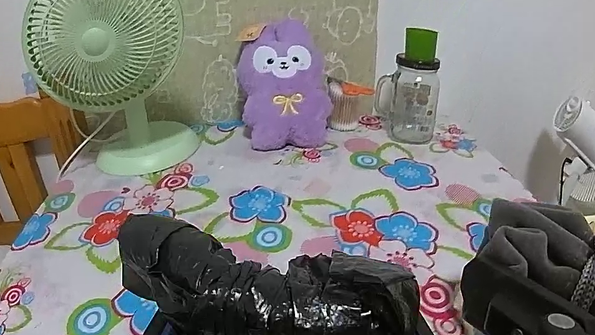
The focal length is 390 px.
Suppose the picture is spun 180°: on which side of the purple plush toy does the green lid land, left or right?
left

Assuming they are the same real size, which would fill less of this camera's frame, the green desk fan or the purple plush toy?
the purple plush toy

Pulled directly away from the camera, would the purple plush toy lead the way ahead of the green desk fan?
yes

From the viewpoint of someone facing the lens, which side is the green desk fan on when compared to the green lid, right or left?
right

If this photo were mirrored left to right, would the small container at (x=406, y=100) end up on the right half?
no

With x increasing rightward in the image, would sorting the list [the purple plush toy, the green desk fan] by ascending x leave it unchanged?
no

